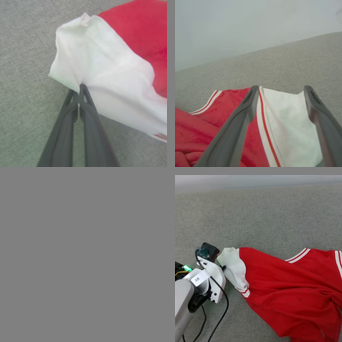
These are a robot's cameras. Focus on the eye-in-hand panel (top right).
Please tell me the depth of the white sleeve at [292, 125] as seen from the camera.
It's about 15.3 centimetres away.
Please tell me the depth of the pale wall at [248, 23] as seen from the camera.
It's about 50.4 centimetres away.
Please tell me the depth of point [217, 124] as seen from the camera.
It's about 20.7 centimetres away.
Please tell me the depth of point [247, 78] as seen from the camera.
It's about 28.4 centimetres away.
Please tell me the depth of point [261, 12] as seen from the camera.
It's about 47.3 centimetres away.
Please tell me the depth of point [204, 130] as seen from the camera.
It's about 18.8 centimetres away.
